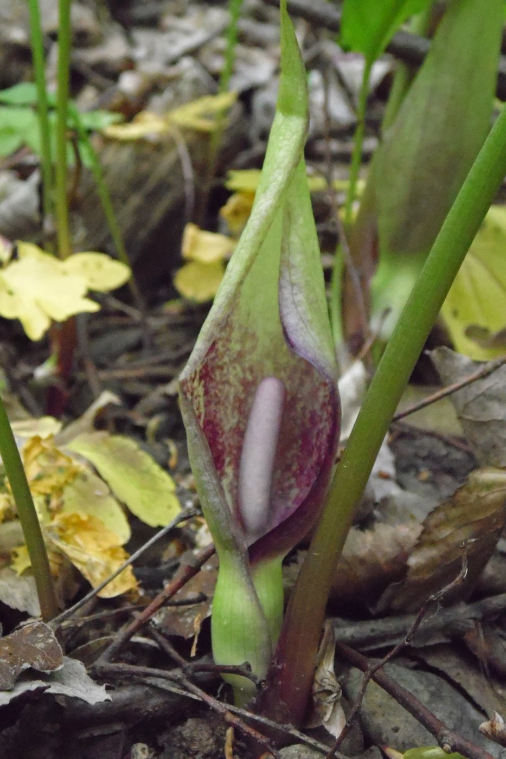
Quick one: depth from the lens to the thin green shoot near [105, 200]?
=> Maybe 42.5 centimetres.
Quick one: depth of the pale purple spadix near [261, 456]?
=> Maybe 25.7 centimetres.
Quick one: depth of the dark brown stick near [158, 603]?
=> Maybe 26.1 centimetres.
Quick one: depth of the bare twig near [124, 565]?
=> Maybe 25.6 centimetres.
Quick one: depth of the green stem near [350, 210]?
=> Maybe 38.8 centimetres.
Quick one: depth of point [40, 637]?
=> Maybe 24.3 centimetres.
